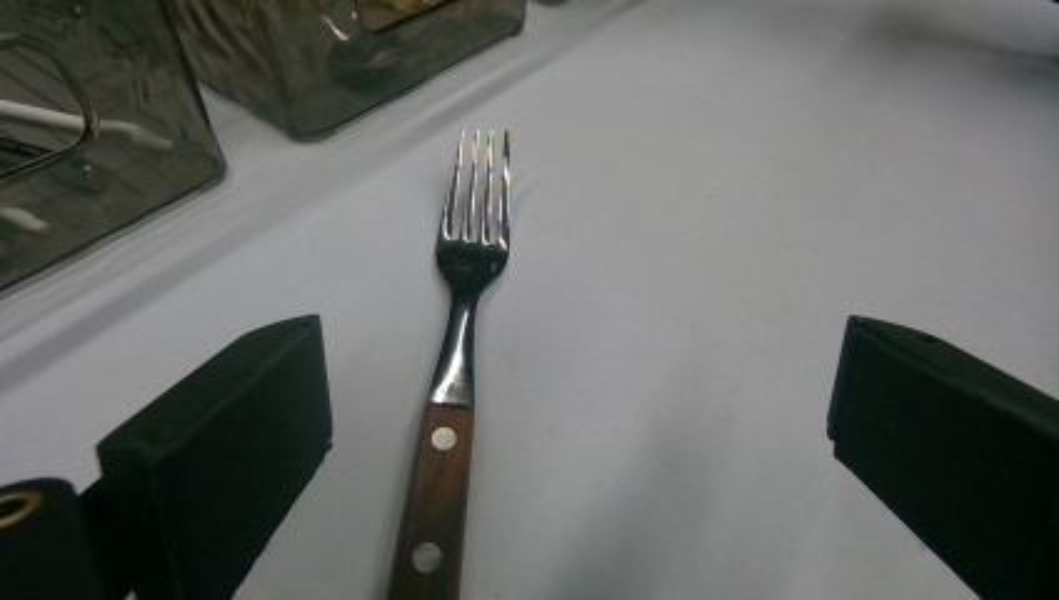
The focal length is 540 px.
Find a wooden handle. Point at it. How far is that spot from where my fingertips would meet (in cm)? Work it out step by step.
Where the fingertips would meet: pixel (575, 336), depth ≈ 11.4 cm
Wooden handle: pixel (425, 576), depth ≈ 11.4 cm
Forward = object depth - fingertip depth = 11.4 - 11.4 = 0.0 cm
Right of the fingertips ≈ -3.1 cm
Down from the fingertips ≈ 5.1 cm
Distance = √(forward² + right² + down²) = √(0.0² + (-3.1)² + 5.1²) = 6.0 cm
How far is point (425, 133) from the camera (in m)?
0.225
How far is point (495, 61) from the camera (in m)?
0.270
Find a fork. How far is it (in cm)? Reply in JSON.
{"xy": [473, 246], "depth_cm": 18.4}
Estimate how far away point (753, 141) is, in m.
0.248
